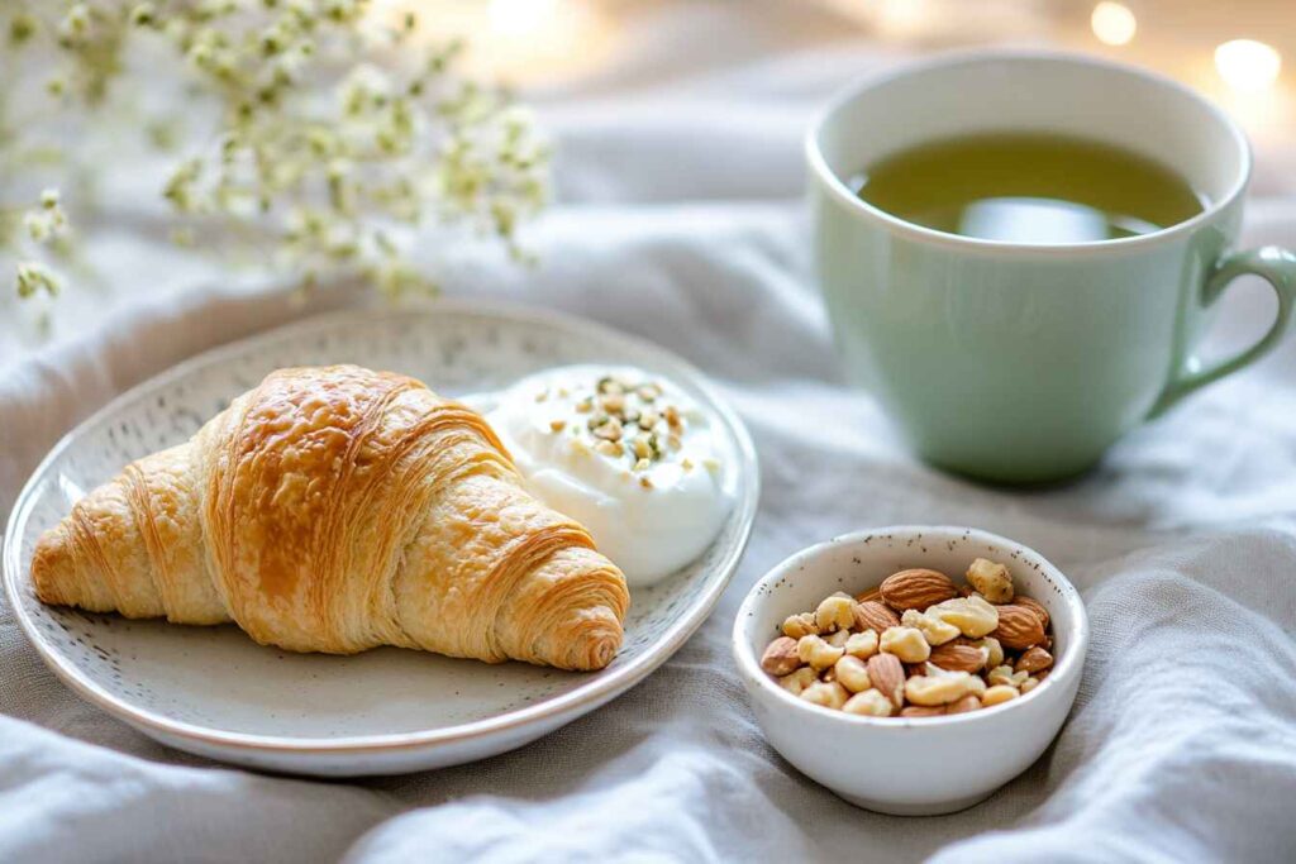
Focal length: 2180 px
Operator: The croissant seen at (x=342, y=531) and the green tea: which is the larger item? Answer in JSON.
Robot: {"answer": "croissant"}
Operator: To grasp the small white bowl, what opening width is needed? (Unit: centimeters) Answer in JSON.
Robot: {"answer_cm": 7.8}
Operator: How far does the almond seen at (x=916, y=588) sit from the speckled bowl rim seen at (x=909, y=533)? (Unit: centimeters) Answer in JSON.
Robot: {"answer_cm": 1.9}
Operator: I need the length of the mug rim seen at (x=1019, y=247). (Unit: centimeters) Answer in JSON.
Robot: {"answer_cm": 11.9}
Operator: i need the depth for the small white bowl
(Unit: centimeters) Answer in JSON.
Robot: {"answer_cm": 47.6}
